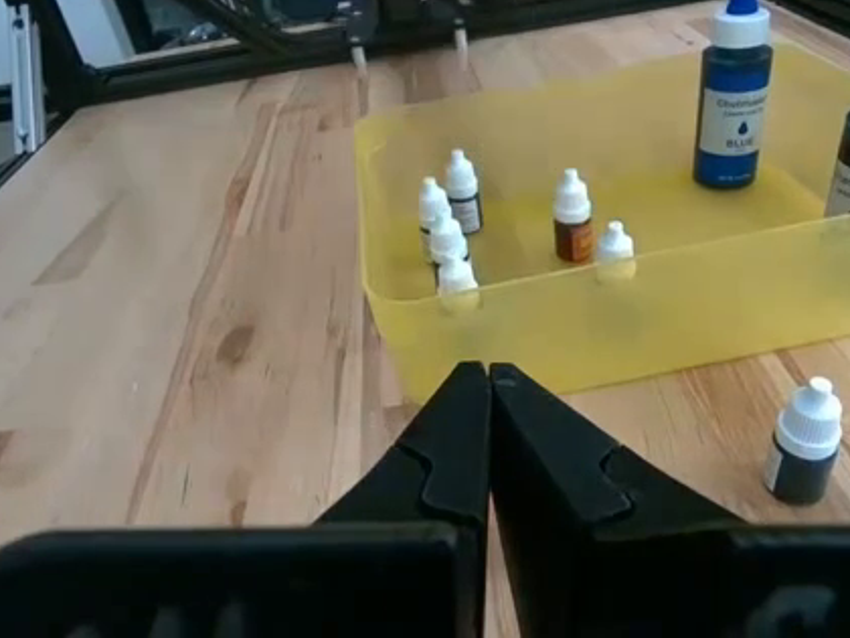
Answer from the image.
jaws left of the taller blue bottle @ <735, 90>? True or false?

True.

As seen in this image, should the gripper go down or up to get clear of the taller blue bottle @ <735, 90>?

Down.

